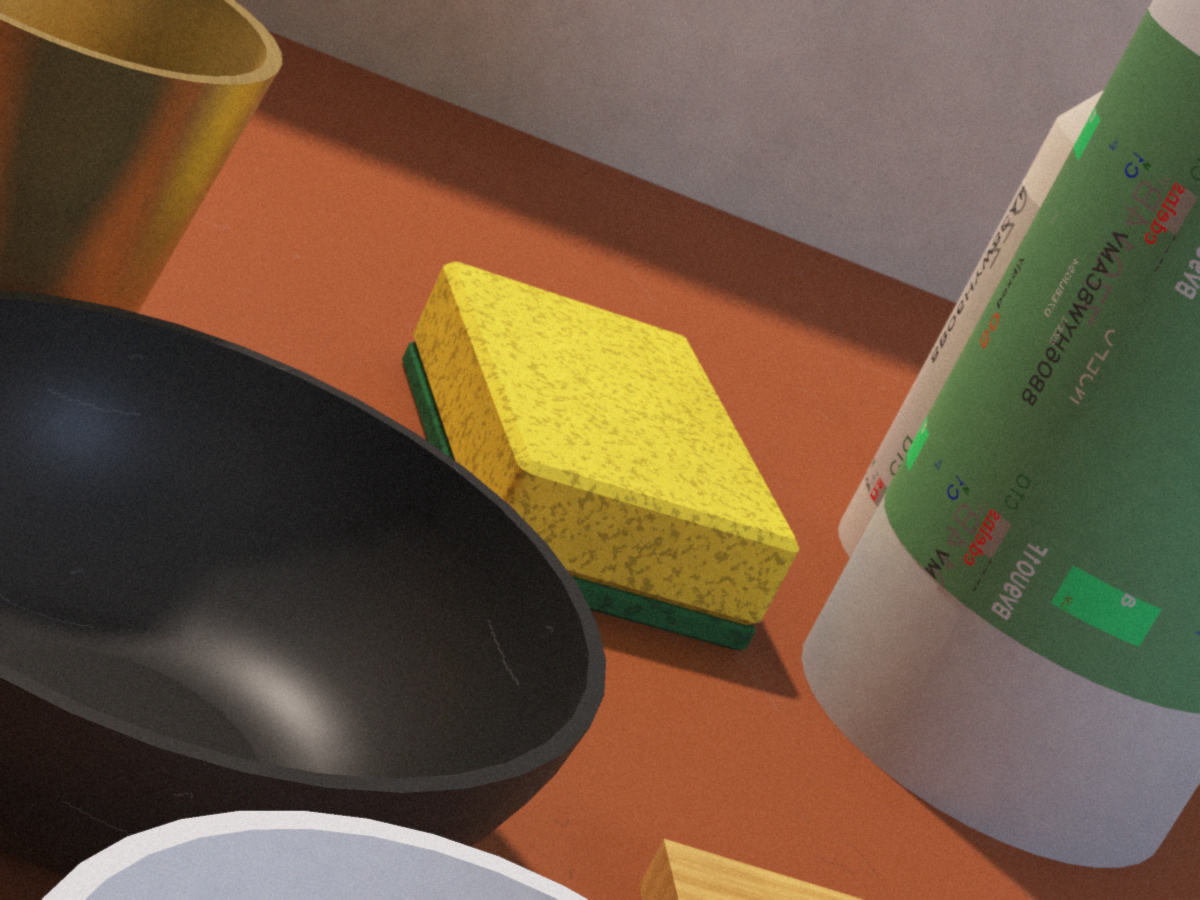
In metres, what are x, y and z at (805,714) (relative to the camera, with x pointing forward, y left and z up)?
(0.514, -0.043, -0.055)

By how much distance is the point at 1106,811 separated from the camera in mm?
501

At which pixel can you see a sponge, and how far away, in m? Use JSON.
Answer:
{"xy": [603, 452], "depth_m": 0.514}

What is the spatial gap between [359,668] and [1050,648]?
0.14 m

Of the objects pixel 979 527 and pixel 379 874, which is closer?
pixel 379 874

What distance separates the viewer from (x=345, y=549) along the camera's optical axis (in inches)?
17.01

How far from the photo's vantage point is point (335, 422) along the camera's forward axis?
43.3 cm

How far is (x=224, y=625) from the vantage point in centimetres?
42.6

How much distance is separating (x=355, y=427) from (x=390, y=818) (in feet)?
0.38

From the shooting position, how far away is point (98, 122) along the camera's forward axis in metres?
0.42

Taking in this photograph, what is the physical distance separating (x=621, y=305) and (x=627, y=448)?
0.569ft

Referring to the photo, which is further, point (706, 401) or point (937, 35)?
point (937, 35)

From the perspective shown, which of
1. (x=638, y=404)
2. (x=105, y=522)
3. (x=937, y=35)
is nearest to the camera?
(x=105, y=522)

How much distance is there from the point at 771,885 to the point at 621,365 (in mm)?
169

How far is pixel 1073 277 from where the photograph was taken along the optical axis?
47.8cm

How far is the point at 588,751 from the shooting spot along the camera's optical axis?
0.46 m

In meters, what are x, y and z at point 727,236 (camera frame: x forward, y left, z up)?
(0.793, -0.041, 0.068)

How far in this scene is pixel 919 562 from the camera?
0.50 m
